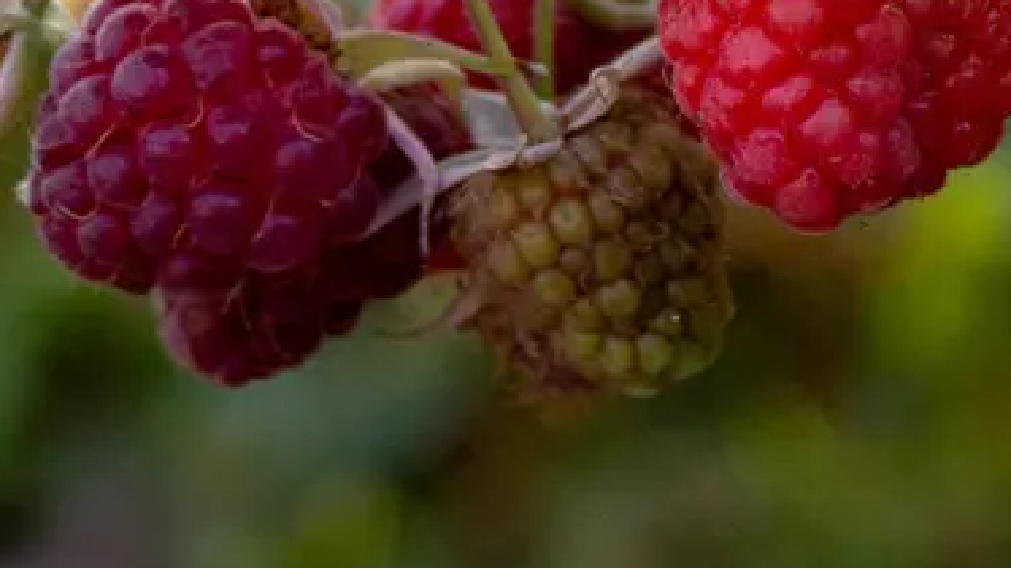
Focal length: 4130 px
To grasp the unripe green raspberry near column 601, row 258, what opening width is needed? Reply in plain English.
I'd put it at 0.017 metres.
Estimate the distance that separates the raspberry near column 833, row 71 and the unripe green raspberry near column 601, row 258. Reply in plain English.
Straight line: 0.024 metres.
